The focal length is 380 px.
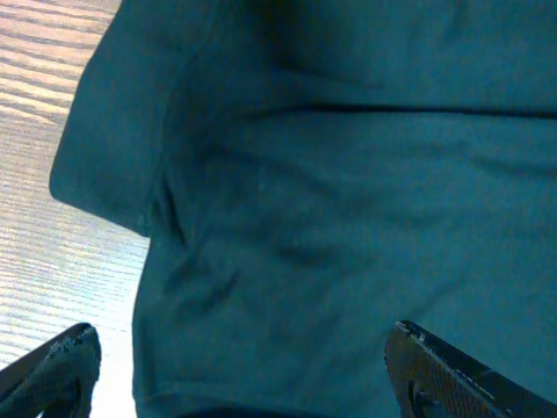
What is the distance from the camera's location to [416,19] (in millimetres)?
267

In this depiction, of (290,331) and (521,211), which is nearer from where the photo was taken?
(290,331)

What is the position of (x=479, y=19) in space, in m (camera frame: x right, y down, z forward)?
(0.138, -0.131, 0.271)

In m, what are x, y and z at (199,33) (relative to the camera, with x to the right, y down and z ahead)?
(-0.054, -0.118, 0.249)

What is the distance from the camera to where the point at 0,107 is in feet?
0.759

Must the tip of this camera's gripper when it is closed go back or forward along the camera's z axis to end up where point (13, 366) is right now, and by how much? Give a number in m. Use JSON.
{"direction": "back", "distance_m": 0.030}

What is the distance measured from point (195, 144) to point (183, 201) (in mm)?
39

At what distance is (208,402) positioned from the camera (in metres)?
0.243

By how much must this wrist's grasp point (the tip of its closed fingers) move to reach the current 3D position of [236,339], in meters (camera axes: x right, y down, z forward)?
(-0.019, 0.052, 0.152)

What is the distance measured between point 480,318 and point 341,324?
9.7cm

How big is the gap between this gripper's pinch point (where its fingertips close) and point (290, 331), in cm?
16.5

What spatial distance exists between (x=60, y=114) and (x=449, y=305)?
292mm

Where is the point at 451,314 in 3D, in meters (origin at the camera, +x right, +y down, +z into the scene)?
(0.117, 0.072, 0.267)

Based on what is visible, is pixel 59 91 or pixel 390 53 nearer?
pixel 59 91

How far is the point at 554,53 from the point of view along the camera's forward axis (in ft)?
0.903

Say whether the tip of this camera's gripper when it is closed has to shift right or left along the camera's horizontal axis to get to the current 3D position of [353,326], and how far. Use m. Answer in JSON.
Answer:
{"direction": "right", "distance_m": 0.059}

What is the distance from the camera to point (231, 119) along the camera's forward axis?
0.821 feet

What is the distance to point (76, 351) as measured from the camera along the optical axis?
7.9 cm

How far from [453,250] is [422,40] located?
5.74 inches

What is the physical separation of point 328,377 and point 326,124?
0.170m

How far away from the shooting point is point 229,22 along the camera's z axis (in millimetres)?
251

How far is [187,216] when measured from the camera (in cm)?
24.5

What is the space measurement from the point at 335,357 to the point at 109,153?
20.2 cm

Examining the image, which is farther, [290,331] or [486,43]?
[486,43]

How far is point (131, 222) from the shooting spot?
240 mm
